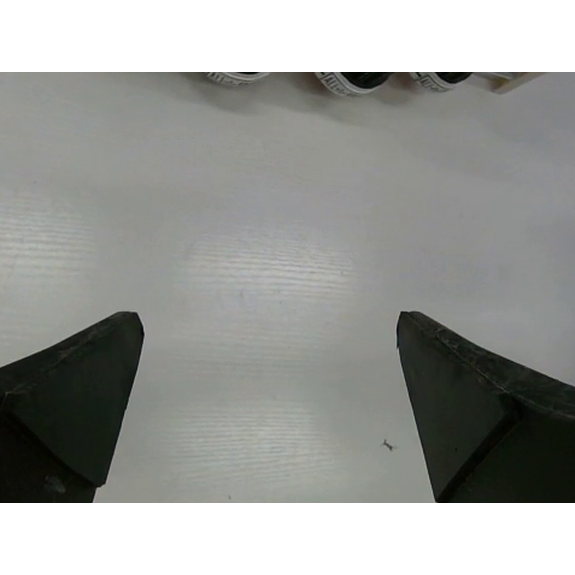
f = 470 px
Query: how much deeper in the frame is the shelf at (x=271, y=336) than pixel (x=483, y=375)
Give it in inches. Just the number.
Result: 10.6
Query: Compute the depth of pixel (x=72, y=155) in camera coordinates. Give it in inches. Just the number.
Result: 12.0
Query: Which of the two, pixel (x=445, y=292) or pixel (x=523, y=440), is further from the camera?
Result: pixel (x=445, y=292)
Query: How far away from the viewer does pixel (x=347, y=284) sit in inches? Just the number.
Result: 15.4
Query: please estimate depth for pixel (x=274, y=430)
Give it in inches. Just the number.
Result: 14.2
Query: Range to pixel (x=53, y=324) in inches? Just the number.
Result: 11.7
